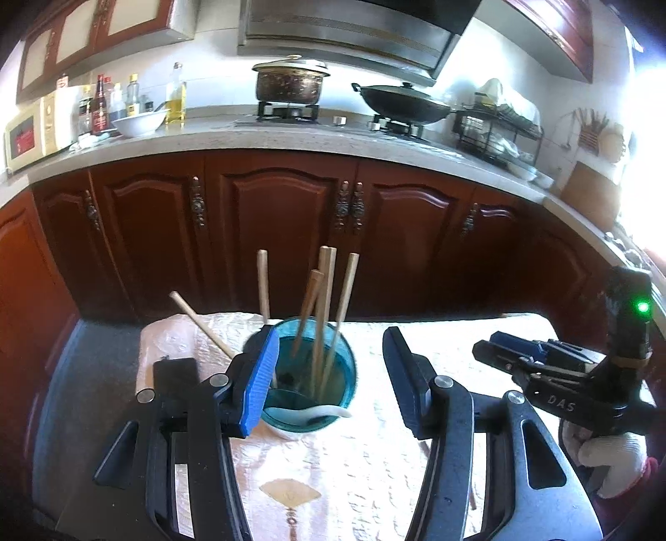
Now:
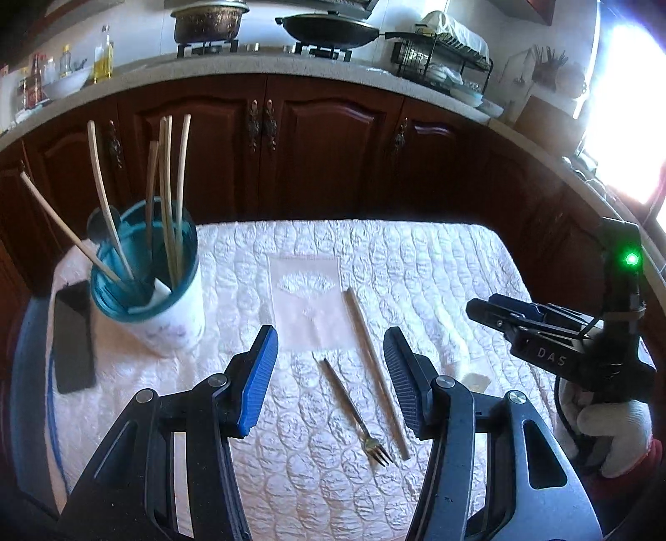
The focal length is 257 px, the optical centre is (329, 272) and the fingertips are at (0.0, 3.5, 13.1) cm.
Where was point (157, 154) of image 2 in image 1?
[319, 283]
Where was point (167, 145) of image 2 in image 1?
[329, 274]
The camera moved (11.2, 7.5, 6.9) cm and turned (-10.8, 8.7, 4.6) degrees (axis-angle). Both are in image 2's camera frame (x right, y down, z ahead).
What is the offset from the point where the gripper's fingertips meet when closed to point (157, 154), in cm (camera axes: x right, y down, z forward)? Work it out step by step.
In image 1: (319, 283)
Lens distortion: too large to triangulate
Depth by eye ~ 18.6 cm
Right of the camera ~ -16.4 cm
Down from the camera ~ -11.3 cm
Offset = (right, down, depth) - fingertips = (-16.4, -11.3, 18.6) - (0.0, 3.5, 13.1) = (-16.4, -14.8, 5.5) cm
Is that point where the fingertips would close? no
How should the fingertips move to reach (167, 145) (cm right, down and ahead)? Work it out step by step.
In image 1: (329, 274)
Lens distortion: too large to triangulate
Depth by eye ~ 18.4 cm
Right of the camera ~ -15.2 cm
Down from the camera ~ -11.9 cm
Offset = (right, down, depth) - fingertips = (-15.2, -11.9, 18.4) - (0.0, 3.5, 13.1) = (-15.2, -15.4, 5.3) cm
Is that point where the fingertips would close? no
